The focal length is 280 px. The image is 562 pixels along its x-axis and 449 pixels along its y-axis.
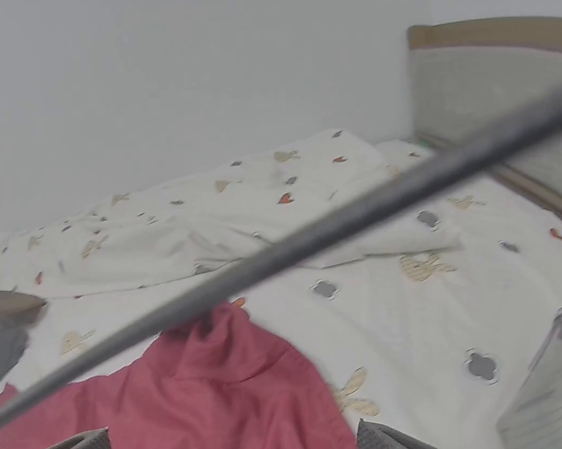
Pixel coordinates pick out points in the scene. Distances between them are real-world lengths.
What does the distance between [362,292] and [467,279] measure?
16.4 cm

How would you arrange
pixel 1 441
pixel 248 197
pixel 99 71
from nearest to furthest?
pixel 1 441 < pixel 248 197 < pixel 99 71

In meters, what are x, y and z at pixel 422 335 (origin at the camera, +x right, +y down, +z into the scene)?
(0.177, 0.125, 0.308)

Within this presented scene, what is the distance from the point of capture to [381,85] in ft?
3.27

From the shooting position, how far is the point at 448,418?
0.694 feet

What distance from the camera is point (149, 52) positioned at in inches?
31.68

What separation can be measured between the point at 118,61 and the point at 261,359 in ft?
3.29

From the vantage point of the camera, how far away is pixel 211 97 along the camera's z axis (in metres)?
0.90

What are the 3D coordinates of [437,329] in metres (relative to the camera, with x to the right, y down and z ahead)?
(0.199, 0.119, 0.311)

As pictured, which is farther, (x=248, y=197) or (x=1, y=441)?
(x=248, y=197)

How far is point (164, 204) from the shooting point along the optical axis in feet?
2.50

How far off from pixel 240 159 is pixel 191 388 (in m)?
0.77

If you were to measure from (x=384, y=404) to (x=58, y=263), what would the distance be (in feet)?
2.72

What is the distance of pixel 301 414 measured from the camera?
0.23 metres

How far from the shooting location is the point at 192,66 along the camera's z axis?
2.795 feet

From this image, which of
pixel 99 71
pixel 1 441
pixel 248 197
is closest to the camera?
pixel 1 441

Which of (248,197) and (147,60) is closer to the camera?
(248,197)

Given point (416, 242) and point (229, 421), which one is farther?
point (416, 242)

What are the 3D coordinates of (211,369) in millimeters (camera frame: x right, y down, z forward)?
(-74, 158, 269)

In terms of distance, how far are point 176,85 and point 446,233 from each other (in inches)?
34.34

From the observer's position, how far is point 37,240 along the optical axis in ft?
2.44

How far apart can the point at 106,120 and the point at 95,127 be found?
1.94 inches

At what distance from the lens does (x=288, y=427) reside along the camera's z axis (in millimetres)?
218
